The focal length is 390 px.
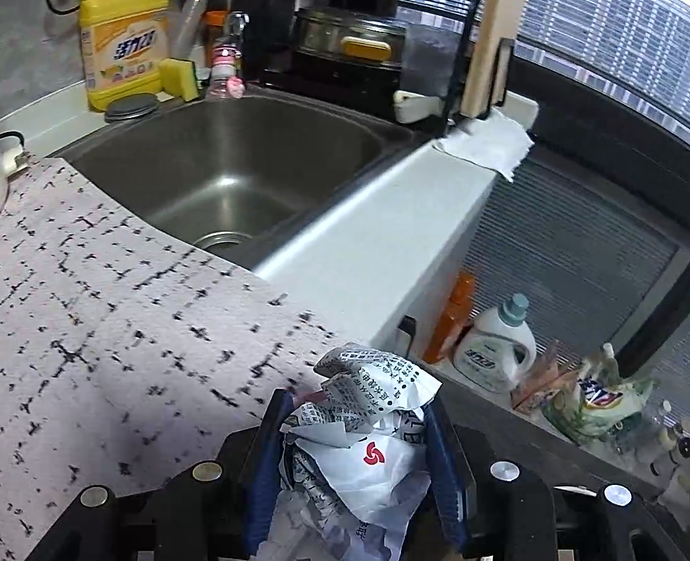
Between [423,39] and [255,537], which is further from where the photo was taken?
[423,39]

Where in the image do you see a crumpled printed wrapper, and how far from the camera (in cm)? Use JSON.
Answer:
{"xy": [364, 452], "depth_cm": 9.5}

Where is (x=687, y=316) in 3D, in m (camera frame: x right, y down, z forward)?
(0.700, 0.062, 0.567)

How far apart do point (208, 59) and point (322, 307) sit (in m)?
0.60

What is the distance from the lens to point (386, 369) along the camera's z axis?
10.7cm

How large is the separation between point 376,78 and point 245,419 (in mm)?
462

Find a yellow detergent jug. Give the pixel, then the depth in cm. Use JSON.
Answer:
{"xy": [122, 40], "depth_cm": 41.6}

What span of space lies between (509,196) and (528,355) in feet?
1.11

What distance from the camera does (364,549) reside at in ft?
0.31

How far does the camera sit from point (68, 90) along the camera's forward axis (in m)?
0.44

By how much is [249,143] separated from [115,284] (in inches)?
15.27

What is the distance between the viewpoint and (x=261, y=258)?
26.4cm

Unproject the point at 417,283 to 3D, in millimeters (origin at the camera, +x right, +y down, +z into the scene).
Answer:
(52, 2, 277)

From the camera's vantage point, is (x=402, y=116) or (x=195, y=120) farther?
(x=195, y=120)

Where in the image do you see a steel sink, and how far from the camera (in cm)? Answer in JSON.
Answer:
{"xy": [227, 173], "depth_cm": 57.6}

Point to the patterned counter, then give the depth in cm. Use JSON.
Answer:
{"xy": [36, 352], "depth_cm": 18.8}

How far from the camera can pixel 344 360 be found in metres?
0.11

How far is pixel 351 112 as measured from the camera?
1.625 feet

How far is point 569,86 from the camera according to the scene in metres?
0.52

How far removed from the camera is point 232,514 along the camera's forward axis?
0.214 feet
